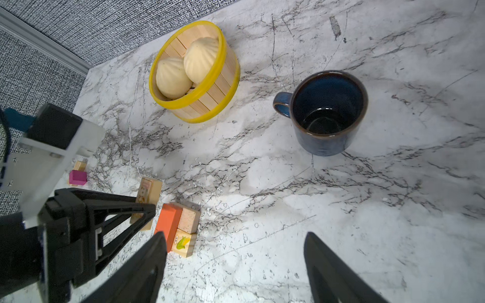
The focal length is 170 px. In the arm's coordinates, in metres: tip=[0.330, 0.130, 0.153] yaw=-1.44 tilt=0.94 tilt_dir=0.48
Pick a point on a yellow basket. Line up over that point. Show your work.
Yellow basket: pixel (222, 55)
Spot straight below the gripper: (281, 229)
Error right in the image ≈ -0.051 m
Error up in the image ≈ 0.232 m
Image right, in the arm's axes = (cos(yaw), sin(yaw)) = (cos(-1.44), sin(-1.44)) = (0.130, -0.991)
Image up, in the arm's axes = (-sin(yaw), cos(yaw)) = (0.991, 0.130)
Move = error right * image right + error up * image up = -0.051 * (0.130, -0.991) + 0.232 * (0.991, 0.130) = (0.223, 0.081) m
Goal = tip + move = (0.330, 0.130) + (0.223, 0.081) = (0.553, 0.211) m
Distance to move = sqrt(0.223^2 + 0.081^2) = 0.237 m
Already lined up (within 0.02 m)? 0.237 >= 0.02, so no
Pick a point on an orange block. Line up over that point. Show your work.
Orange block: pixel (168, 222)
Spot straight below the gripper: (281, 229)
Error right in the image ≈ -0.160 m
Error up in the image ≈ 0.009 m
Image right, in the arm's axes = (cos(yaw), sin(yaw)) = (cos(-1.44), sin(-1.44)) = (0.130, -0.991)
Image up, in the arm's axes = (-sin(yaw), cos(yaw)) = (0.991, 0.130)
Move = error right * image right + error up * image up = -0.160 * (0.130, -0.991) + 0.009 * (0.991, 0.130) = (-0.012, 0.160) m
Goal = tip + move = (0.330, 0.130) + (-0.012, 0.160) = (0.318, 0.290) m
Distance to move = sqrt((-0.012)^2 + 0.160^2) = 0.160 m
Already lined up (within 0.02 m)? 0.160 >= 0.02, so no
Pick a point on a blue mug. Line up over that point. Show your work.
Blue mug: pixel (328, 113)
Spot straight below the gripper: (281, 229)
Error right in the image ≈ 0.076 m
Error up in the image ≈ 0.123 m
Image right, in the arm's axes = (cos(yaw), sin(yaw)) = (cos(-1.44), sin(-1.44)) = (0.130, -0.991)
Image up, in the arm's axes = (-sin(yaw), cos(yaw)) = (0.991, 0.130)
Move = error right * image right + error up * image up = 0.076 * (0.130, -0.991) + 0.123 * (0.991, 0.130) = (0.132, -0.059) m
Goal = tip + move = (0.330, 0.130) + (0.132, -0.059) = (0.462, 0.071) m
Distance to move = sqrt(0.132^2 + (-0.059)^2) = 0.145 m
Already lined up (within 0.02 m)? 0.145 >= 0.02, so no
